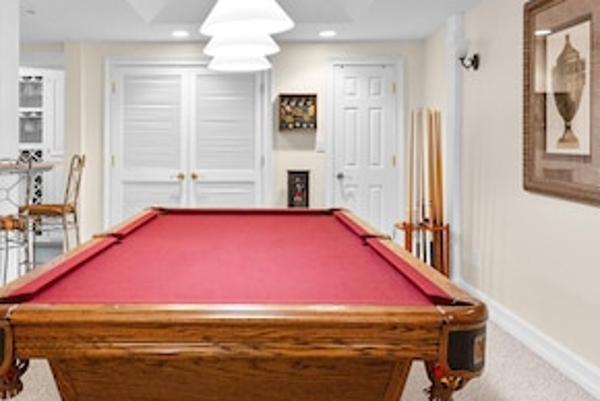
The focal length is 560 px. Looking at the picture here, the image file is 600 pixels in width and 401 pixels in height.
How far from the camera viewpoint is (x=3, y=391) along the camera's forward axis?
52.2 inches

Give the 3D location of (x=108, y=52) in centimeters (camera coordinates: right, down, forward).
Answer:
(-201, -155, 557)

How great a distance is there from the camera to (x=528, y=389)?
115 inches

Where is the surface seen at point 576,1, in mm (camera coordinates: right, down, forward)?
(1400, -1037, 2929)

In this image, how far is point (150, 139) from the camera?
18.8 feet

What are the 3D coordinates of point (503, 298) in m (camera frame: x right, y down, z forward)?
(1.31, 0.62, 3.92)

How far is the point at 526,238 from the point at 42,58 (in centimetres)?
551

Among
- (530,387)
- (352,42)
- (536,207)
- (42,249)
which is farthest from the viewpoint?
(42,249)

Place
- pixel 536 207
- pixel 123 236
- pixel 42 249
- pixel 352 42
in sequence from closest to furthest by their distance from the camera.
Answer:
pixel 123 236
pixel 536 207
pixel 352 42
pixel 42 249

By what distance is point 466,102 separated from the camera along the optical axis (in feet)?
14.8

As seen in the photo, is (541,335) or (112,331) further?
(541,335)

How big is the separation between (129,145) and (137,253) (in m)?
3.97

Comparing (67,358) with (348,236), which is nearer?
(67,358)

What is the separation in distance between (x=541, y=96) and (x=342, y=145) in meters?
2.60

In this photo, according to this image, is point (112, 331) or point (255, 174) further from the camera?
point (255, 174)

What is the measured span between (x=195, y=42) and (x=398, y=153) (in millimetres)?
2376

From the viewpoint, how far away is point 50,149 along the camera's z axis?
6.78 meters

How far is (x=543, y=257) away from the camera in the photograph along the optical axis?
340cm

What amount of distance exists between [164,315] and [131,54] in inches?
193

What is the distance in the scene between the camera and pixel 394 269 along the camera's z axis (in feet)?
5.88

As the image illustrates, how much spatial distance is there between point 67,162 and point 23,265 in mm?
2089

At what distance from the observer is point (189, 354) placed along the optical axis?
1280mm

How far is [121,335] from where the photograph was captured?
1.27 meters
